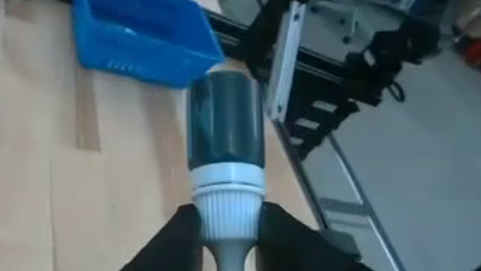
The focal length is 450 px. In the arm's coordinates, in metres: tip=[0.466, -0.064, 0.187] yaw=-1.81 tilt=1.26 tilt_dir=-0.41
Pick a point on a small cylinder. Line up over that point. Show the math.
Small cylinder: pixel (227, 148)
Where the gripper would land: (232, 223)
Gap right in the picture ≈ -0.009 m
Gap up in the picture ≈ 0.008 m
Picture right, in the arm's axes = (cos(yaw), sin(yaw)) = (cos(-1.81), sin(-1.81)) = (-0.237, -0.972)
Picture up, in the arm's axes = (-sin(yaw), cos(yaw)) = (0.972, -0.237)
Move = gap right · picture right + gap up · picture up = -0.009 · (-0.237, -0.972) + 0.008 · (0.972, -0.237) = (0.010, 0.007) m
Target = tip + move = (0.466, -0.064) + (0.010, 0.007) = (0.476, -0.057) m
Distance to move = √(0.010² + 0.007²) = 0.012 m
Lined up to begin with (within 0.02 m)? 0.012 < 0.02, so yes
